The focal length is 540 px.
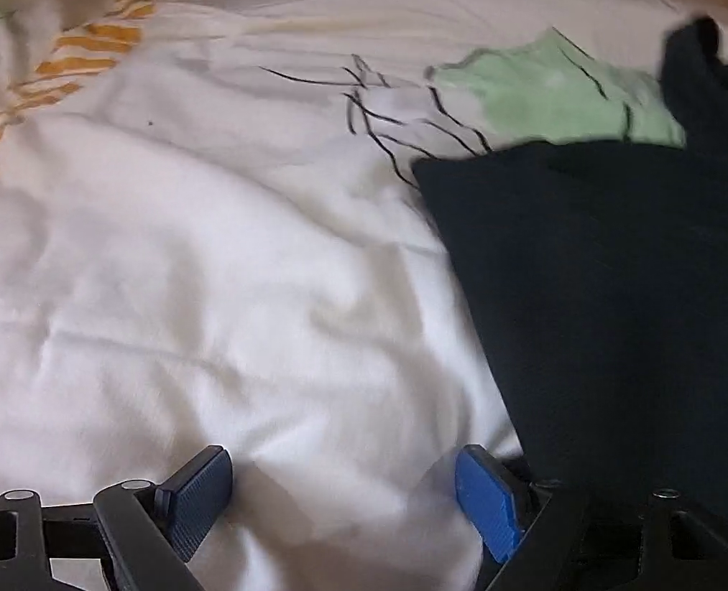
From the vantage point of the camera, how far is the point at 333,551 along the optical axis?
11.2cm

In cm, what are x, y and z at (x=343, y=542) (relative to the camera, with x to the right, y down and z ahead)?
(-0.4, 5.7, 11.4)

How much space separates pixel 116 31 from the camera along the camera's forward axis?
0.41 metres

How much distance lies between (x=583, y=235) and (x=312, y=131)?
0.13m

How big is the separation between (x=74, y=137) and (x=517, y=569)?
288 mm

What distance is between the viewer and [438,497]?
120 mm

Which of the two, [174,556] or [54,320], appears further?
[54,320]

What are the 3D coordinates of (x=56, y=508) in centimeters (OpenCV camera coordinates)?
(-5.8, 3.9, 8.3)

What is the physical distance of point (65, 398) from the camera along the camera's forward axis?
141 mm

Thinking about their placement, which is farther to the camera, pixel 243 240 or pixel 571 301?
pixel 243 240

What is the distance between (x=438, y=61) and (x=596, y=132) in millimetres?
132

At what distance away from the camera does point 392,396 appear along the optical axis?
0.14 m

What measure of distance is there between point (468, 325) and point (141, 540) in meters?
0.11

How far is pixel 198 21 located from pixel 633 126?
0.35 metres

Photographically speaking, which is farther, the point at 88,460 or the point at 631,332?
the point at 631,332

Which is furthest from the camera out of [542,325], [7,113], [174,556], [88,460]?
[7,113]

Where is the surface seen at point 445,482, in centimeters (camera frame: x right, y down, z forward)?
(2.0, 4.5, 12.3)

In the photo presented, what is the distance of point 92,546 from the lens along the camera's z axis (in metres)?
0.08

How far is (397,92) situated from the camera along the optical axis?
26.7 centimetres

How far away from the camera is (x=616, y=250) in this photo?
179 millimetres

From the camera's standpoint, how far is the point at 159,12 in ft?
1.40

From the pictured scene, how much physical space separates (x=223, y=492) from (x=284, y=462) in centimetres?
1.8

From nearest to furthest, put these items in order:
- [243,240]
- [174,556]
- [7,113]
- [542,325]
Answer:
[174,556] < [542,325] < [243,240] < [7,113]
